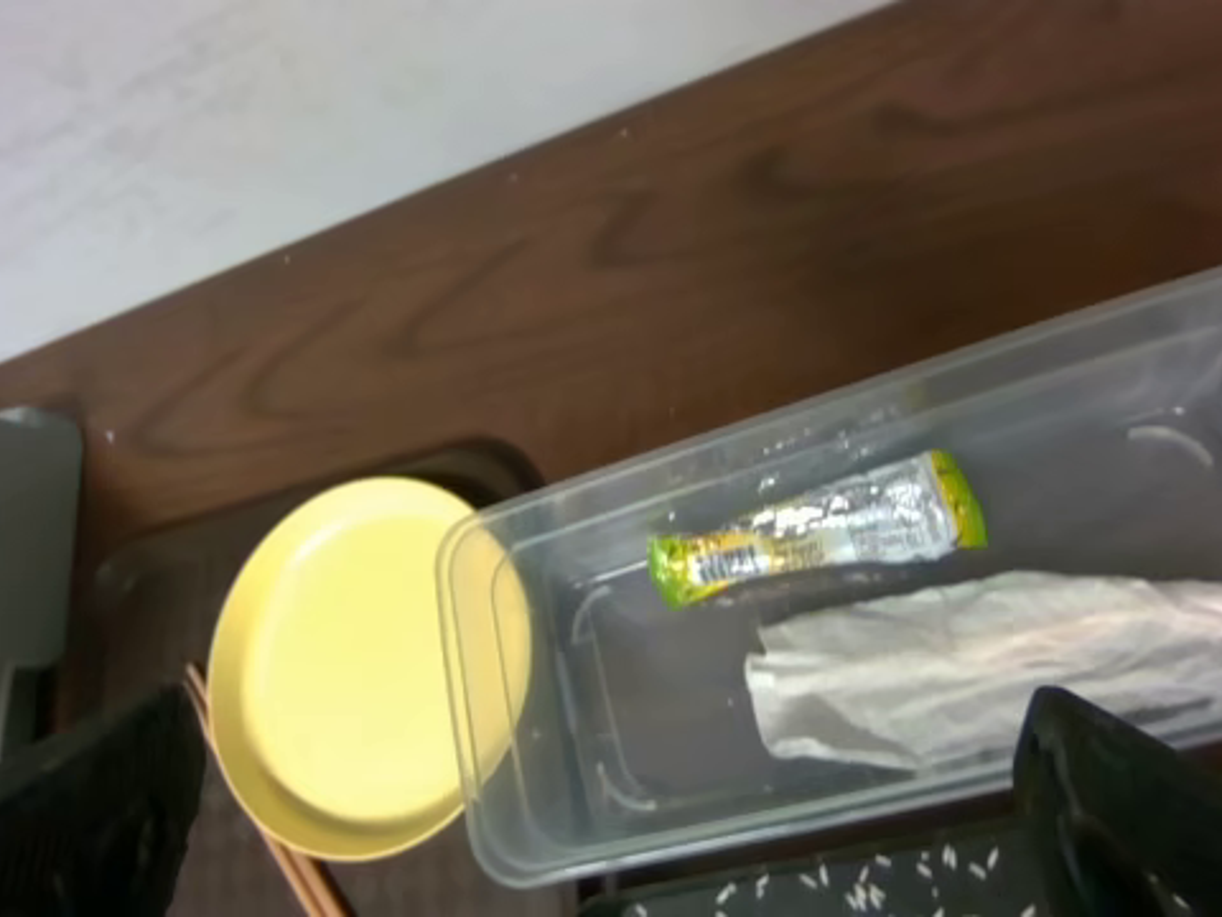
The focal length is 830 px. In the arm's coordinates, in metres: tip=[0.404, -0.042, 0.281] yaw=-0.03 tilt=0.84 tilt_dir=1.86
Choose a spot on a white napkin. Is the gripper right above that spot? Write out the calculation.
White napkin: pixel (892, 678)
Going straight down, the gripper lands at: (827, 764)
Error right in the image ≈ 0.029 m
Error up in the image ≈ 0.031 m
Image right, in the arm's axes = (cos(yaw), sin(yaw)) = (cos(-0.03), sin(-0.03)) = (1.000, -0.030)
Image up, in the arm's axes = (-sin(yaw), cos(yaw)) = (0.030, 1.000)
Move = error right · image right + error up · image up = 0.029 · (1.000, -0.030) + 0.031 · (0.030, 1.000) = (0.030, 0.030) m
Goal = tip + move = (0.404, -0.042) + (0.030, 0.030) = (0.434, -0.012) m
Length of the move = √(0.030² + 0.030²) = 0.042 m
Lined up (within 0.02 m)? 0.042 ≥ 0.02, so no
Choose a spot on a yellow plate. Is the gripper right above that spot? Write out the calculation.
Yellow plate: pixel (337, 755)
Going straight down, the gripper lands at: (827, 764)
Error right in the image ≈ -0.241 m
Error up in the image ≈ 0.003 m
Image right, in the arm's axes = (cos(yaw), sin(yaw)) = (cos(-0.03), sin(-0.03)) = (1.000, -0.030)
Image up, in the arm's axes = (-sin(yaw), cos(yaw)) = (0.030, 1.000)
Move = error right · image right + error up · image up = -0.241 · (1.000, -0.030) + 0.003 · (0.030, 1.000) = (-0.241, 0.010) m
Goal = tip + move = (0.404, -0.042) + (-0.241, 0.010) = (0.163, -0.032) m
Length of the move = √((-0.241)² + 0.010²) = 0.241 m
Lined up (within 0.02 m)? 0.241 ≥ 0.02, so no
